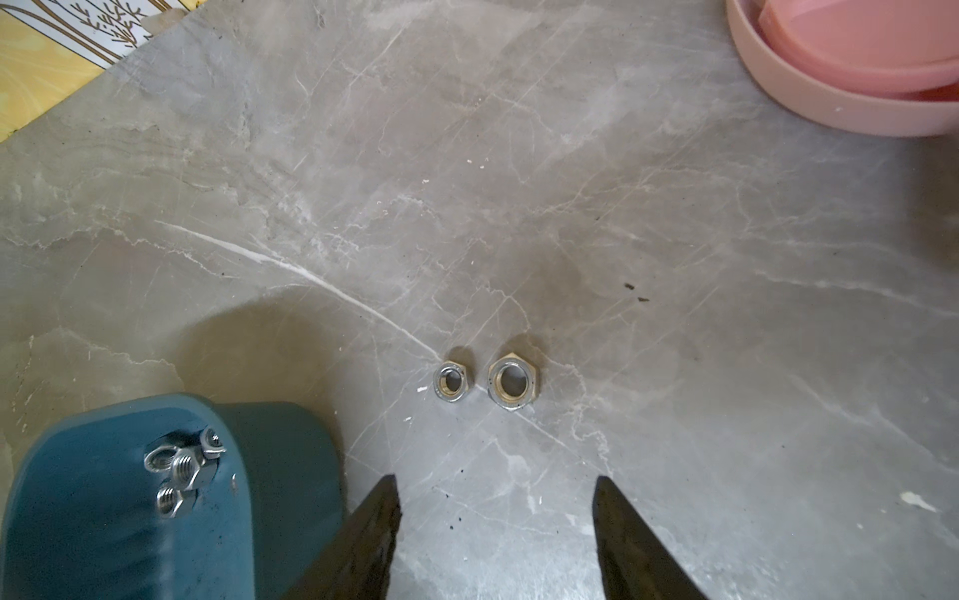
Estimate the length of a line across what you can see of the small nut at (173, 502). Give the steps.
Actual size ≈ 2.3 cm
Edges: (156, 496), (191, 508)
Size in the image = √((191 − 156)² + (508 − 496)²) = 37 px
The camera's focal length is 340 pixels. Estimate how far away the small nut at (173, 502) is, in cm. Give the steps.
Depth = focal length × actual size ÷ size in the image = 340 × 2.3 ÷ 37 = 21.1 cm
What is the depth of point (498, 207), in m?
0.193
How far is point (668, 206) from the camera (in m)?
0.168
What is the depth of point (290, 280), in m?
0.228
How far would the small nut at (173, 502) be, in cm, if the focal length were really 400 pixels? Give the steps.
Depth = focal length × actual size ÷ size in the image = 400 × 2.3 ÷ 37 = 24.9 cm
